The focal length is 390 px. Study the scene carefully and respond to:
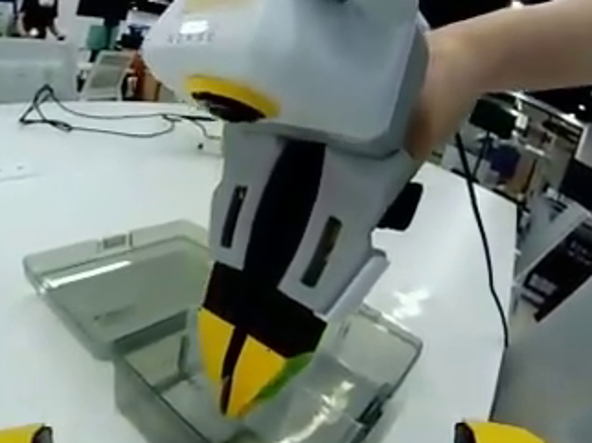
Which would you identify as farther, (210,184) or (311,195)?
(210,184)

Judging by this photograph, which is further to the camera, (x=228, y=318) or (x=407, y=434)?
(x=407, y=434)

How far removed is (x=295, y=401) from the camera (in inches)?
8.75

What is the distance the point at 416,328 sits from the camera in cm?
35.0

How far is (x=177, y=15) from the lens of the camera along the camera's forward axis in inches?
3.61

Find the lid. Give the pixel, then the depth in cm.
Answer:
(105, 272), 24.6 cm

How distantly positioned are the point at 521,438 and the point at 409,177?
0.091 m

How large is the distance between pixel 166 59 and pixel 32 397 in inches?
7.28

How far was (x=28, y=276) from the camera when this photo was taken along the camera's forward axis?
0.211m

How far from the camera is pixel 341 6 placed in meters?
0.087

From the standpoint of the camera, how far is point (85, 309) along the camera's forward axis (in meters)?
0.201

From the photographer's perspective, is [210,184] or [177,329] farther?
[210,184]

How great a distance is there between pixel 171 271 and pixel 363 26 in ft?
0.758

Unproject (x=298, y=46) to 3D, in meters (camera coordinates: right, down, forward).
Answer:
(0.001, -0.040, 0.082)

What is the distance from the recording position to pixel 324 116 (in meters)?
0.100

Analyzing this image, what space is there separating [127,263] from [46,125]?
0.602 meters

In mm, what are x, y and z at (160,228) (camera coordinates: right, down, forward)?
(-116, 5, 320)

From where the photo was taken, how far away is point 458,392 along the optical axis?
10.81 inches
